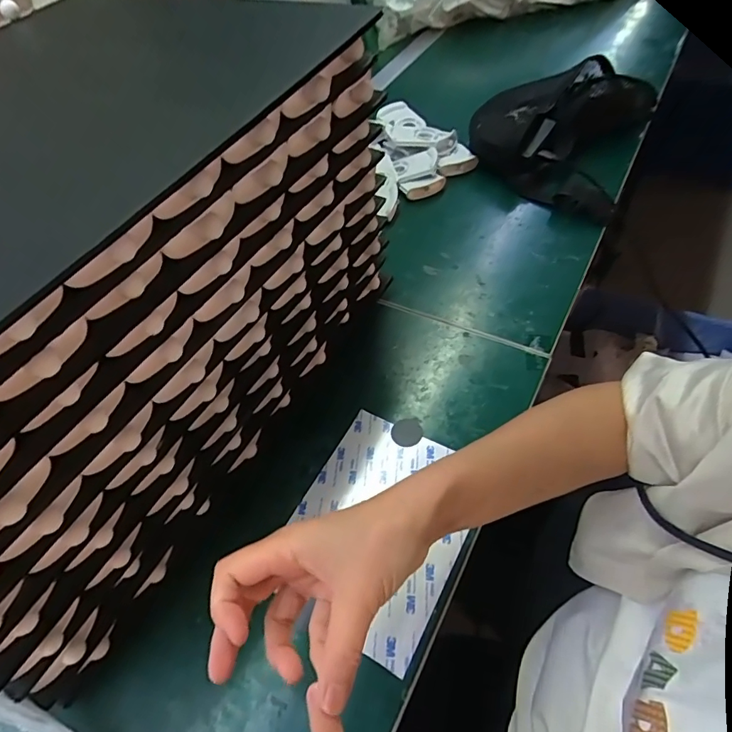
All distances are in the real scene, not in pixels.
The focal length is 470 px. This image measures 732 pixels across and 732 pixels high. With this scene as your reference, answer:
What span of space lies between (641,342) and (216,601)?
4.589 feet

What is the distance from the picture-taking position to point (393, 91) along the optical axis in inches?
51.59

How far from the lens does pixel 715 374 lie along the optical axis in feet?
1.053

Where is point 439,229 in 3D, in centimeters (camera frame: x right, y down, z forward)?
(9.7, -18.1, 62.6)

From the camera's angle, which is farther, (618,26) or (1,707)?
(618,26)

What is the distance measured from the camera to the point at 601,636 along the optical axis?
15.90 inches

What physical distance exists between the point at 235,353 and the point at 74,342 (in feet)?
0.408

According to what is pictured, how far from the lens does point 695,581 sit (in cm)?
28.7

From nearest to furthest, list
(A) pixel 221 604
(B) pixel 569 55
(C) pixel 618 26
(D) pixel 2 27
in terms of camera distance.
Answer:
(A) pixel 221 604 < (D) pixel 2 27 < (C) pixel 618 26 < (B) pixel 569 55

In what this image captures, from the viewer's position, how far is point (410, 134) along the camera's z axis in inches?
29.78

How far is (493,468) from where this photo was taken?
0.321 m

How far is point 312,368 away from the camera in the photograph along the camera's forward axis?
1.601 ft

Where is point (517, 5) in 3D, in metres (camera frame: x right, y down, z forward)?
(0.391, -0.930, 1.221)

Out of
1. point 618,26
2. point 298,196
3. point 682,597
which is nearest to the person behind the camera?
point 682,597

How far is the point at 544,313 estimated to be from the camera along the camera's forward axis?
1.733 ft

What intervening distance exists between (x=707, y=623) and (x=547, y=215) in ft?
1.674

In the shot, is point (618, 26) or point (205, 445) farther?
point (618, 26)

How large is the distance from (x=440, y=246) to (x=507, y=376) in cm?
21.0

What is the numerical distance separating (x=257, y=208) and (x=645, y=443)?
0.324 meters

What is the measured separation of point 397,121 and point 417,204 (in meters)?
0.243

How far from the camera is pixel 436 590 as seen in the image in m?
0.363

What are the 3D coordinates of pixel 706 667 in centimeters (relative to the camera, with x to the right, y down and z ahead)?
(18.5, 16.4, 25.8)
